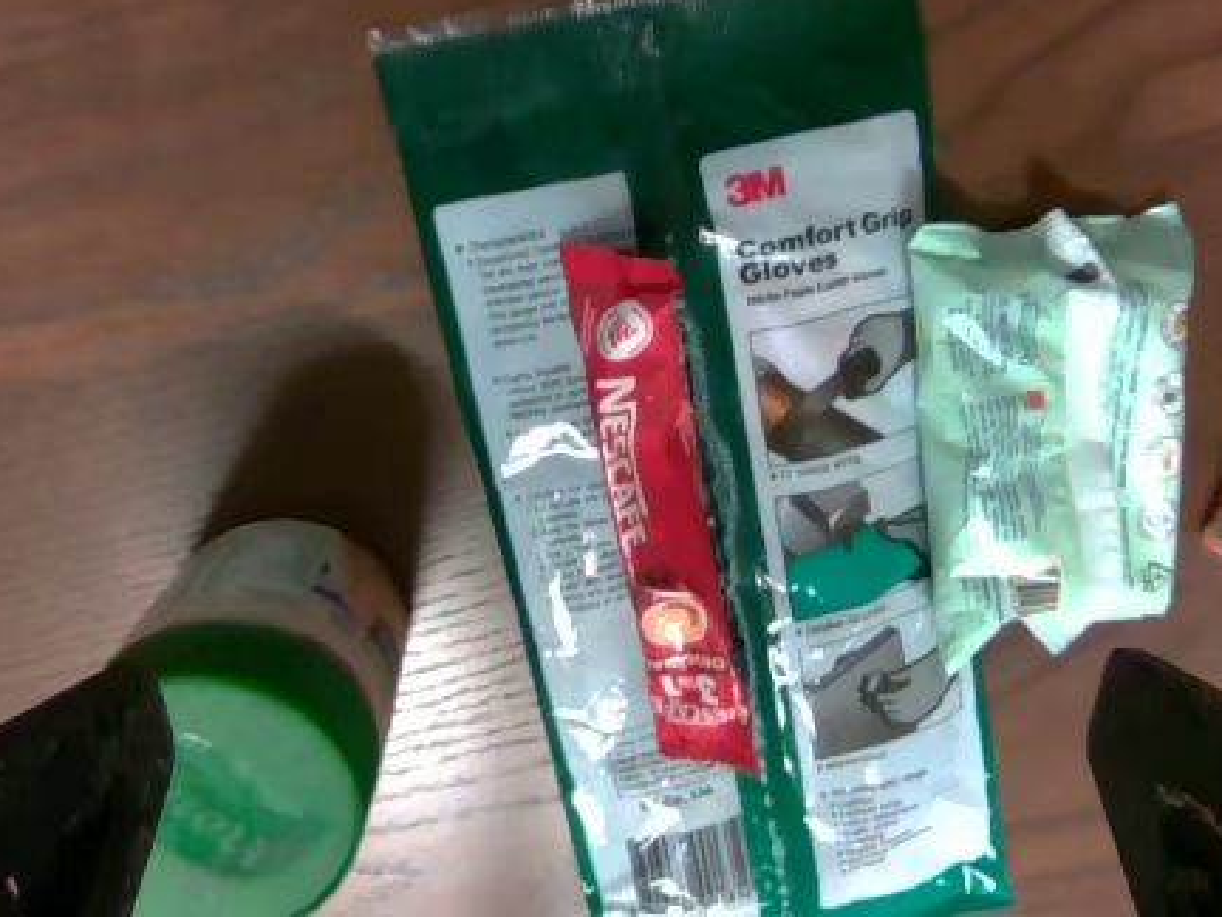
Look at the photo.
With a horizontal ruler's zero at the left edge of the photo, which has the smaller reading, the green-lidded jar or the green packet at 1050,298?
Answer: the green-lidded jar
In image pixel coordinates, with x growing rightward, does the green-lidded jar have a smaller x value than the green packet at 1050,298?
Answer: yes
